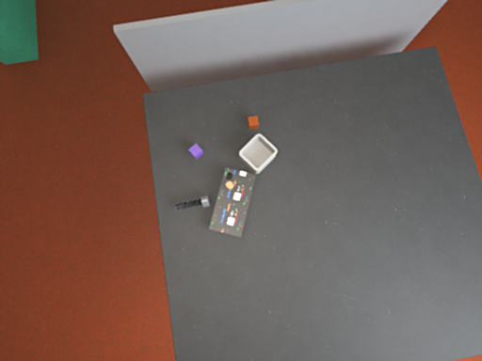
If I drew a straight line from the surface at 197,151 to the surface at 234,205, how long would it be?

7.9in

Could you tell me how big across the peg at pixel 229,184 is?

0.8in

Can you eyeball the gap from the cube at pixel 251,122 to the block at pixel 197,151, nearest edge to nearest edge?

6.5in

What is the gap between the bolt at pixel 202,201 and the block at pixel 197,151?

4.7in

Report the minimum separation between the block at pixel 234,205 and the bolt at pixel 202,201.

0.6in

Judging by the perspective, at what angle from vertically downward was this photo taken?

10°

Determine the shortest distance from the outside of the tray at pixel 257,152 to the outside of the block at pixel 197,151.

4.5in

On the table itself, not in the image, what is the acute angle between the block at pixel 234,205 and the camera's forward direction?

14°

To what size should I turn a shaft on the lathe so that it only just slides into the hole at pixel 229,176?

0.9in

